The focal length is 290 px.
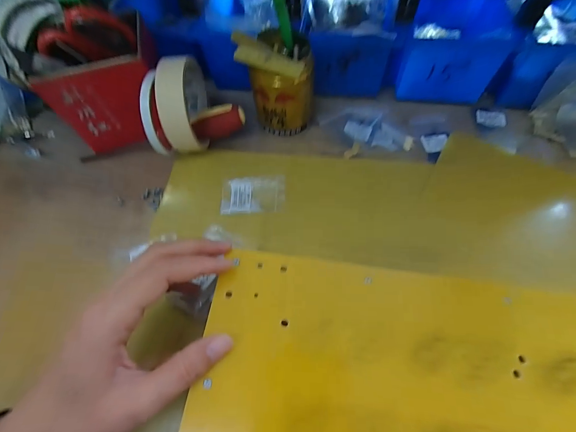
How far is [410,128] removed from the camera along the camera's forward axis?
0.332 metres

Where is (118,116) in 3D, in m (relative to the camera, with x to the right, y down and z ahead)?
(-0.178, -0.104, 0.309)

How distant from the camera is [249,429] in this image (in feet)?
0.548

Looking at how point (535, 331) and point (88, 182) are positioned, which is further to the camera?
point (88, 182)

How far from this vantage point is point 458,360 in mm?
181

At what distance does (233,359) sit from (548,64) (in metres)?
0.399

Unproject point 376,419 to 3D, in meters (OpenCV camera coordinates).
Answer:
(0.050, 0.115, 0.166)

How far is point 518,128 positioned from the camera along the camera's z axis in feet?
1.078

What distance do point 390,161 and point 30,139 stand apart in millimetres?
426

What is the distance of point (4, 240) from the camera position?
0.992 ft

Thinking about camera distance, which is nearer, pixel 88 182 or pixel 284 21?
pixel 284 21

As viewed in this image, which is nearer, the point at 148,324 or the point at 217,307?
the point at 217,307

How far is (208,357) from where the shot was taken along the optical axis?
0.173 metres

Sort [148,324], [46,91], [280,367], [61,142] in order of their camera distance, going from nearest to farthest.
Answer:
[280,367] → [148,324] → [46,91] → [61,142]

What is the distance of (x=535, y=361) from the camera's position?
18.2 cm

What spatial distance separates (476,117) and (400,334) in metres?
0.280

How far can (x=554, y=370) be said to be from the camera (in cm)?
17.9

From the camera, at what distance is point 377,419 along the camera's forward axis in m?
0.166

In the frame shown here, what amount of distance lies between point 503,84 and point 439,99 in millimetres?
68

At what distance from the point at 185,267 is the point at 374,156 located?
231 millimetres

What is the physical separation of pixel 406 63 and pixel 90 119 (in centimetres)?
33.7

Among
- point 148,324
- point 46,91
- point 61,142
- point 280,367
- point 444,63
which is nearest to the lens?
point 280,367

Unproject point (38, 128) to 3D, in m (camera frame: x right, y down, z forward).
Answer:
(-0.314, -0.110, 0.371)
